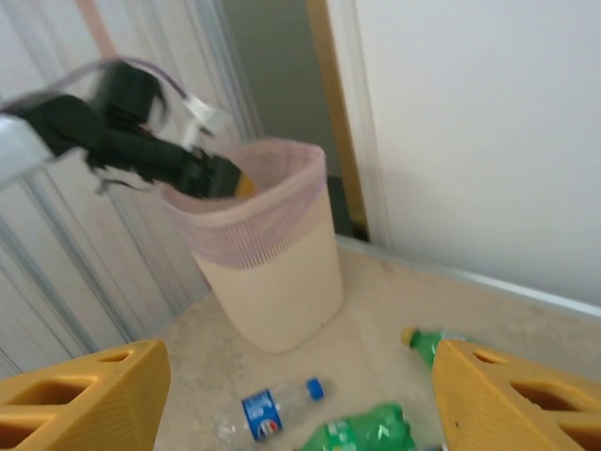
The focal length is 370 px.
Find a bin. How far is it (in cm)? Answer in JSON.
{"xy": [273, 272], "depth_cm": 56.3}
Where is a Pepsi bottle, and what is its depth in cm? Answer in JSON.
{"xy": [273, 410], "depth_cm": 50.0}
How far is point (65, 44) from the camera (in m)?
0.64
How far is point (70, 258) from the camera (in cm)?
70.6
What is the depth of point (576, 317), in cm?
56.4
